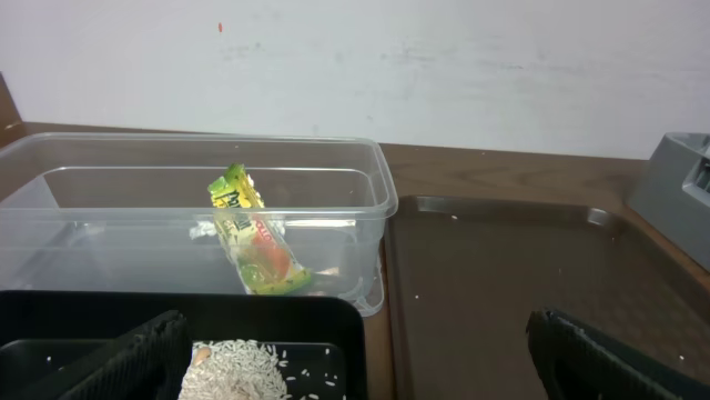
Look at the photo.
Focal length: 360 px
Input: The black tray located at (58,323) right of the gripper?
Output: No
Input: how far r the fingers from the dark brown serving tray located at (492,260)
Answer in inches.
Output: 12.1 inches
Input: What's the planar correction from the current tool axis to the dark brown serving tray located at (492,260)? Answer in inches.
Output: Right: 5.4 inches; down: 5.7 inches
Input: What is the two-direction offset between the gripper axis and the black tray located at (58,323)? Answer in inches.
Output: Left: 8.5 inches; down: 4.8 inches
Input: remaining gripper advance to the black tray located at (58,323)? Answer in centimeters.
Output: 12.1 centimeters
